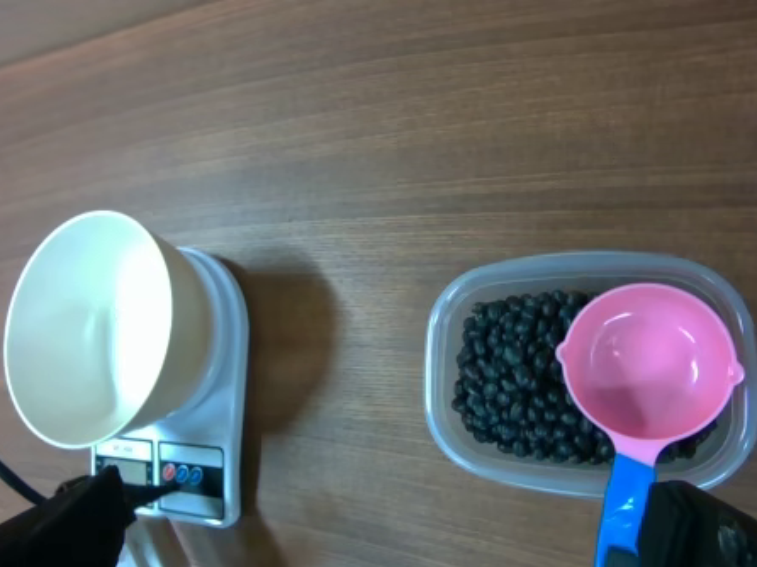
[INFO] the scoop near (644, 353) horizontal offset from tool tip (cm): 12.7 right
[INFO] the bowl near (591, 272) fingertip range (cm): 22.5
[INFO] the white scale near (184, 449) distance from fingertips (cm): 38.2
[INFO] the scoop near (644, 353) distance from lens (cm): 27.8
